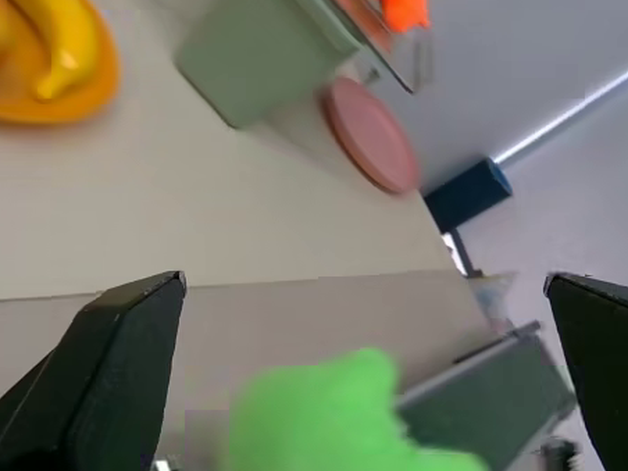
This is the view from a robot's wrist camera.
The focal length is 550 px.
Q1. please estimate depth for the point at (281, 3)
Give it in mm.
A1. about 445 millimeters

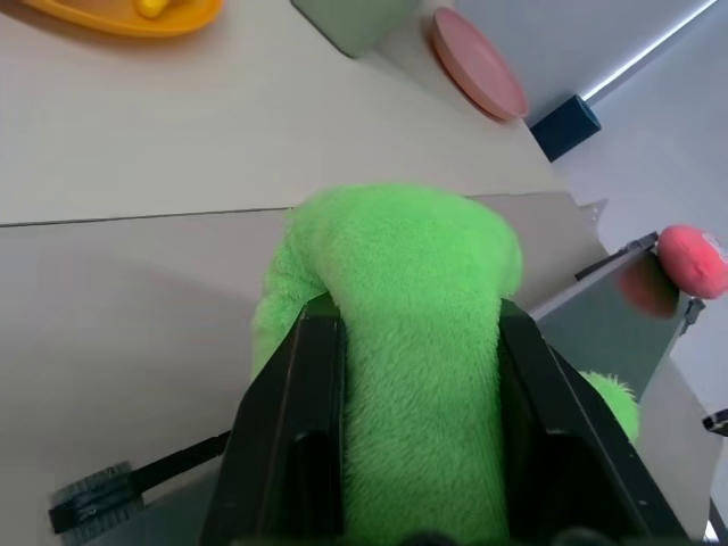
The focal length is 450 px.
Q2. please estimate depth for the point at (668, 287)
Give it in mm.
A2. about 494 millimeters

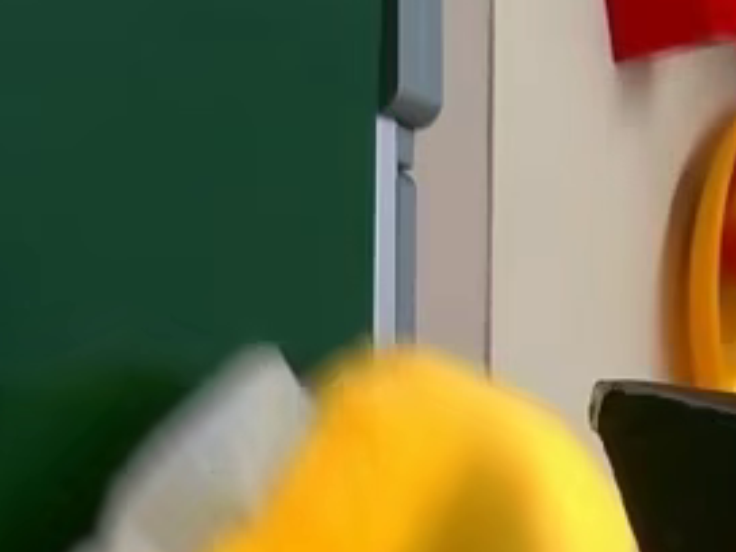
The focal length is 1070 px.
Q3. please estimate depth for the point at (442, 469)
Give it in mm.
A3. about 120 millimeters

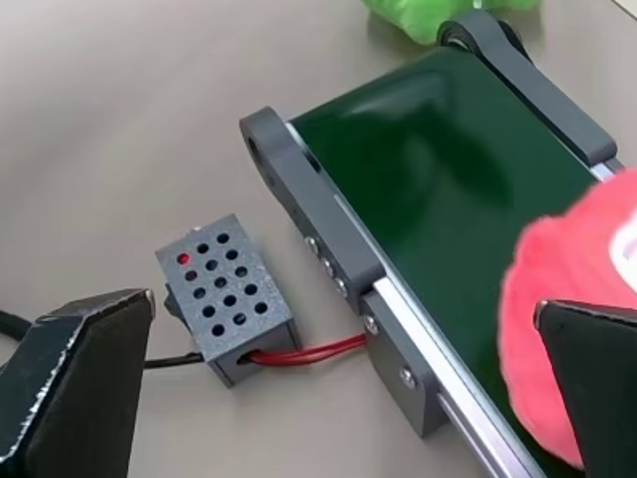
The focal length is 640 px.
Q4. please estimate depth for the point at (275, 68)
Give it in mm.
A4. about 363 millimeters

